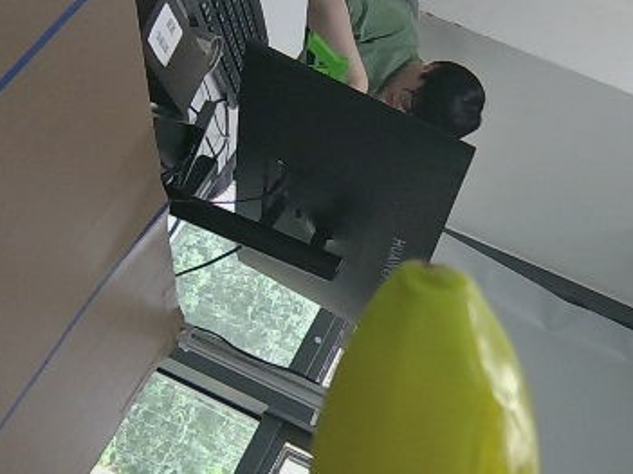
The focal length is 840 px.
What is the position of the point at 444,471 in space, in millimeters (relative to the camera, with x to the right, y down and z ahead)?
(19, 34, 122)

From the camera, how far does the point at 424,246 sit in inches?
45.15

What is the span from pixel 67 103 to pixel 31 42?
99 millimetres

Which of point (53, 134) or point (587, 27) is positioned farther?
point (587, 27)

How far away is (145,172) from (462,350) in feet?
2.958

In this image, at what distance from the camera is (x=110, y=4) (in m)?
0.766

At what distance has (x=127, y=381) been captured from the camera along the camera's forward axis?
1262 mm

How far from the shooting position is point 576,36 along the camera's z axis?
2317 mm

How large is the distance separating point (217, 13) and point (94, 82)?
1.598 ft

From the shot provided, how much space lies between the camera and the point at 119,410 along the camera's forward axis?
129.8cm

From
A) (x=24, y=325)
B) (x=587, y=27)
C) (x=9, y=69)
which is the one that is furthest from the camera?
(x=587, y=27)

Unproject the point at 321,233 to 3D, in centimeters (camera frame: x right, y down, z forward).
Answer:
(0.8, -0.5, 125.1)

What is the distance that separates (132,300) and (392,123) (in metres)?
0.425

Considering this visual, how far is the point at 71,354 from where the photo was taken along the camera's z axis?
101.8 cm

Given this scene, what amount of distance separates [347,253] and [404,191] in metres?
0.192

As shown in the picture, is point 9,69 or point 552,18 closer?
point 9,69

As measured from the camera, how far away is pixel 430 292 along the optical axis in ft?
0.432

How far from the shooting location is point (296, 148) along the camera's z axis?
1.150m

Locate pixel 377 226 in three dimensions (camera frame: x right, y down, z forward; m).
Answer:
(0.086, -0.015, 1.173)

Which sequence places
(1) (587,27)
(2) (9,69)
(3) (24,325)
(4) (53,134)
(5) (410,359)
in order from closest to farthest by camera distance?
(5) (410,359), (2) (9,69), (4) (53,134), (3) (24,325), (1) (587,27)

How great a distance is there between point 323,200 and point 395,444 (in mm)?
1075

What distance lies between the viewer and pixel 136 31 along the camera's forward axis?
0.834 metres
